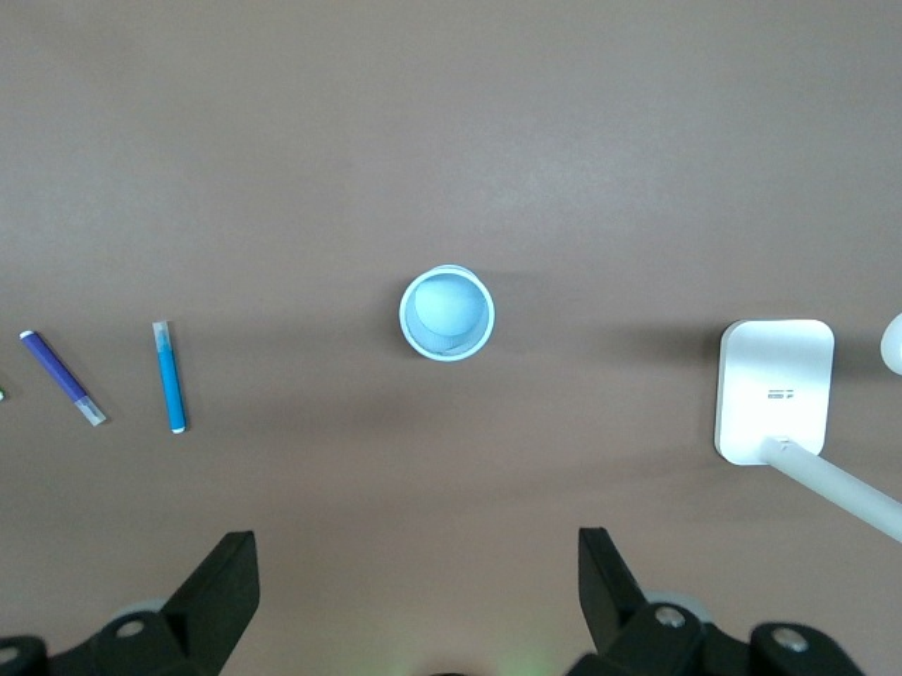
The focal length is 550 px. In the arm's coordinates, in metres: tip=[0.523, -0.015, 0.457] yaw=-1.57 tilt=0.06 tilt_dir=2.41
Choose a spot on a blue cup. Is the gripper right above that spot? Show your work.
Blue cup: at (446, 313)
Spot straight below the gripper: (458, 328)
Offset right in the picture ≈ -0.014 m
Offset up in the picture ≈ 0.016 m
Picture right, in the arm's axes = (cos(yaw), sin(yaw)) = (cos(-1.57), sin(-1.57)) = (0.001, -1.000)
Picture up, in the arm's axes = (-sin(yaw), cos(yaw)) = (1.000, 0.001)
Move = offset right * picture right + offset up * picture up = -0.014 * (0.001, -1.000) + 0.016 * (1.000, 0.001) = (0.016, 0.014) m
New position = tip + move = (0.523, -0.015) + (0.016, 0.014) = (0.539, -0.001) m
Distance to move = sqrt(0.016^2 + 0.014^2) = 0.021 m
Lined up (within 0.02 m)? 0.021 >= 0.02, so no
